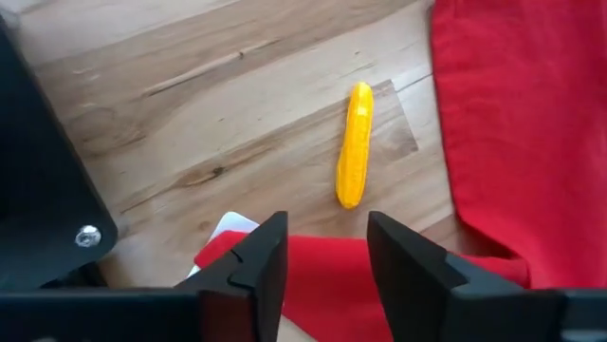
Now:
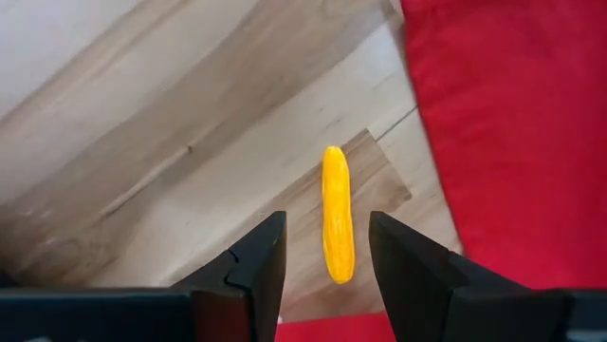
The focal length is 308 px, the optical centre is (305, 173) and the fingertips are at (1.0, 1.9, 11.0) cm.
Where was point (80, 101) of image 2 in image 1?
out of view
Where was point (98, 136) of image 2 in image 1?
[167, 22]
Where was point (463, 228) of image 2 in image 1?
[457, 190]
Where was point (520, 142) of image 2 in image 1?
[511, 125]
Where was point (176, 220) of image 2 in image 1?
[211, 115]
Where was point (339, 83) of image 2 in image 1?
[376, 36]
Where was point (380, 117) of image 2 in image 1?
[403, 73]
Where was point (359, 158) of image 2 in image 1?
[381, 102]
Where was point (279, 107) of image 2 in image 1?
[323, 42]
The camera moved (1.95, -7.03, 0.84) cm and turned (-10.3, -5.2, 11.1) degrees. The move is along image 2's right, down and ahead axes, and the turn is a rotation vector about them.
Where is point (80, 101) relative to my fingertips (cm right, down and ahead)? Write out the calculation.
Match in image 1: out of view, so can't triangulate
Estimated depth ~ 12.8 cm
Right of the camera ~ -9.5 cm
Down from the camera ~ -3.1 cm
Offset = (right, down, depth) - fingertips = (-9.5, -3.1, 12.8) - (1.0, 1.9, 11.0) = (-10.5, -5.0, 1.8) cm
Would the fingertips close on that exact spot? no
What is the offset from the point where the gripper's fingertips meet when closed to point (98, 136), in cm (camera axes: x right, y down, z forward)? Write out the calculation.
Match in image 1: (167, 22)
Lens distortion: small
Corrected for the turn = (167, 22) rotated by (10.3, 5.2, -11.1) degrees = (154, -15)
Shift in y = -15 - 136 = -151 px
Pixels from centre = -15 - 173 = -188 px
Depth = (focal length * move down - pixels from centre * move ahead) / shift = (308 * (-7.03) - (-188) * 0.84) / (-151) = (-2165.24 - (-157.92)) / (-151) = -2007.32 / (-151) = 13.3 cm
Right of the camera ~ -9.1 cm
Down from the camera ~ -1.6 cm
Offset = (right, down, depth) - fingertips = (-9.1, -1.6, 13.3) - (1.0, 1.9, 11.0) = (-10.1, -3.5, 2.3) cm
Would the fingertips close on that exact spot? no
